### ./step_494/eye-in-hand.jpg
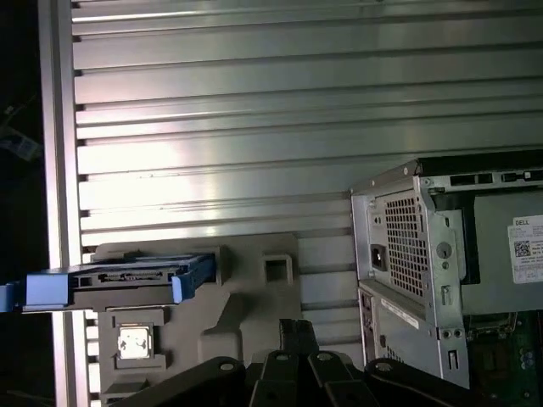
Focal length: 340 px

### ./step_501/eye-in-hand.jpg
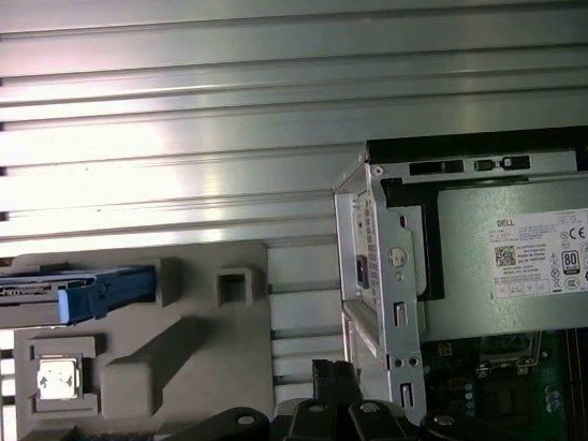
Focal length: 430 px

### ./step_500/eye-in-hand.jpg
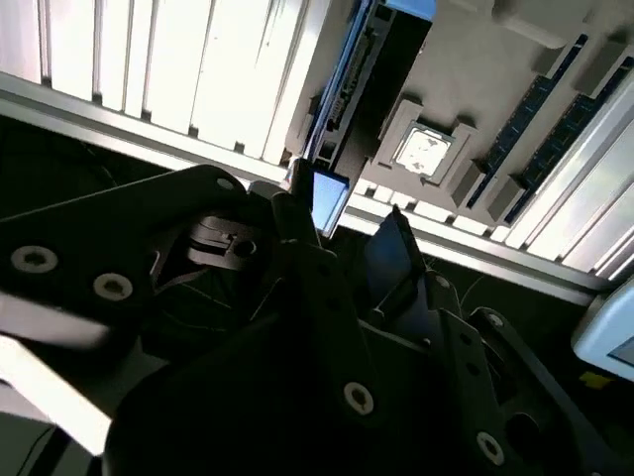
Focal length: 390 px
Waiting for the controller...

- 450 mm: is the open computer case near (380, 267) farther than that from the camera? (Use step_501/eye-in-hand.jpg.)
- No.
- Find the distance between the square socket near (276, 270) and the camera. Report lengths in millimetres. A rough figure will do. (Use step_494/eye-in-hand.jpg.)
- Around 351 mm.
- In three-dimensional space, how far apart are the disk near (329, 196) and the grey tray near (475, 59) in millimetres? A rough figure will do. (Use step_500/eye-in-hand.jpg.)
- It's about 186 mm.
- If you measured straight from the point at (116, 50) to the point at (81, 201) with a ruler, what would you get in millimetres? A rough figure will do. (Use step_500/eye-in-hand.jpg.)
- My estimate is 274 mm.
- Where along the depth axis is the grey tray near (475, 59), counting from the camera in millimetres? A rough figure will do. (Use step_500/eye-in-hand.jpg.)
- Looks like 279 mm.
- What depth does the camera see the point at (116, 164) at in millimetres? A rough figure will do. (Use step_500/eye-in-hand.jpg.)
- The depth is 1267 mm.
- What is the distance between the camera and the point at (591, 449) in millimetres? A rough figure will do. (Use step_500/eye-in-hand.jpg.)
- The depth is 84 mm.
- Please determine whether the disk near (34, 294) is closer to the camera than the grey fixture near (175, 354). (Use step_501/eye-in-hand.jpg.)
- Yes.
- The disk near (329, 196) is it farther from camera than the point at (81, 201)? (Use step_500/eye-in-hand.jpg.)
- Yes.
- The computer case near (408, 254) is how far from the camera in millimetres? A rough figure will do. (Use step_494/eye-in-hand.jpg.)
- I'd say 259 mm.
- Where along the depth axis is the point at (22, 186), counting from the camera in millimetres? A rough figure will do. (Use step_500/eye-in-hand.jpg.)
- It's 1328 mm away.
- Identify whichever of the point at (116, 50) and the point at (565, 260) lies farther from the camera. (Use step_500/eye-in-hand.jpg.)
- The point at (565, 260), by depth.
